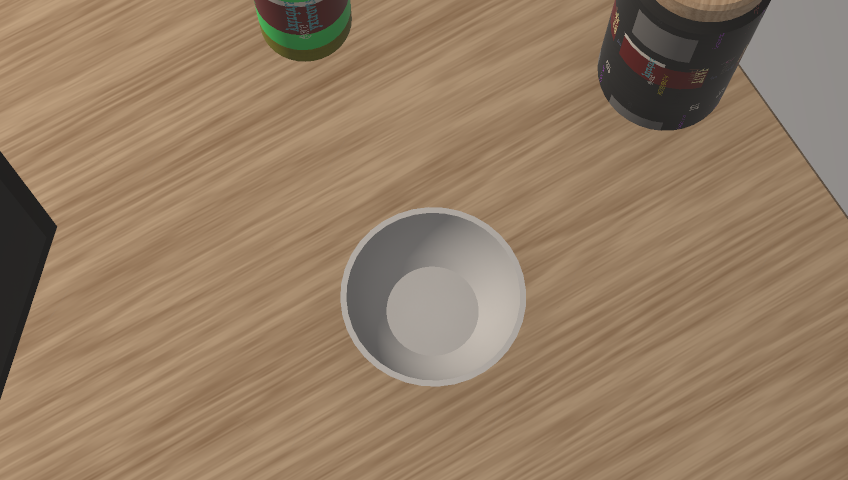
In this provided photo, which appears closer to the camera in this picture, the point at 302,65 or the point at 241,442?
the point at 241,442

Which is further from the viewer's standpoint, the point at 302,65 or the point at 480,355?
the point at 302,65

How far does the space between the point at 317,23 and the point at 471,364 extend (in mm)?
193

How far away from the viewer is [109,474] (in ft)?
2.361

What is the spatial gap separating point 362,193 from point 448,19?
11.2 centimetres

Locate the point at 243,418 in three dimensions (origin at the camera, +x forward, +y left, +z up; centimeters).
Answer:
(72.9, 9.1, -9.0)

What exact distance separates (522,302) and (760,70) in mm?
891

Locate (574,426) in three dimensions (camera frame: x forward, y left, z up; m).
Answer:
(0.728, -0.076, -0.094)

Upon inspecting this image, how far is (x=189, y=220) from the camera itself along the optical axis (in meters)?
0.760

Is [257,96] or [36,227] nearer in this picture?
[36,227]

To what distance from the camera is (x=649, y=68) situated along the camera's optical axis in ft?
2.321

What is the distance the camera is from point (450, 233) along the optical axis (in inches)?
29.07

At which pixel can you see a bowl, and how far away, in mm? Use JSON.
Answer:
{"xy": [433, 296], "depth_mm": 744}

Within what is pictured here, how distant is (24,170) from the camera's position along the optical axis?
0.768 meters

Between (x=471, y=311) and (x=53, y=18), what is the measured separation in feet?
0.928

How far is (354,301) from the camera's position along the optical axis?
2.375ft

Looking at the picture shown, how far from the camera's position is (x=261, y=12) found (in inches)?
29.61

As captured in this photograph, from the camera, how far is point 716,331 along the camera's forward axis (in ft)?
2.440
